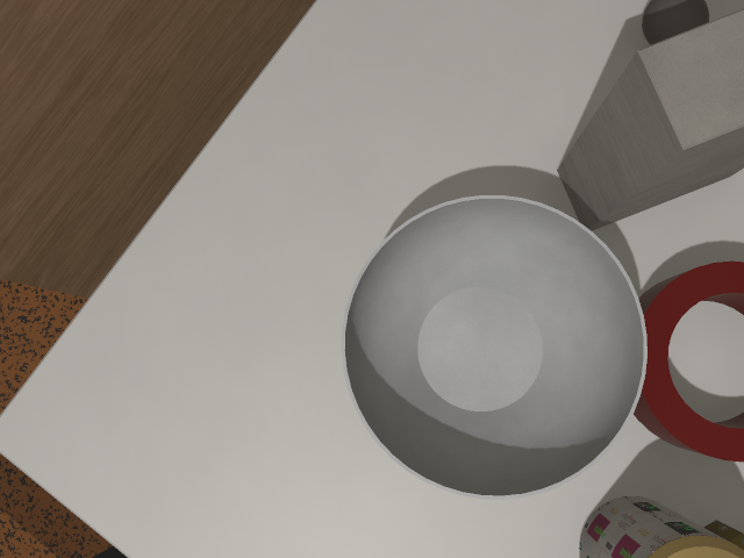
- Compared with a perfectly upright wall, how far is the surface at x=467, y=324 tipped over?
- 90 deg
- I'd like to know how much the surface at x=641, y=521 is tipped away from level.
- 90 deg
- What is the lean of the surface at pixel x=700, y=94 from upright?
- 90 deg
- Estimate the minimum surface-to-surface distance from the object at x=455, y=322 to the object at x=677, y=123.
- 20 millimeters
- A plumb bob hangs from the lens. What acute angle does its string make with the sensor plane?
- 82 deg
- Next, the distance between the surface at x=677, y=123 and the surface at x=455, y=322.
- 214 millimeters
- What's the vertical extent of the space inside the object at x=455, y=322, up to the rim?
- 85 millimeters
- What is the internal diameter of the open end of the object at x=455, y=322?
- 156 millimeters
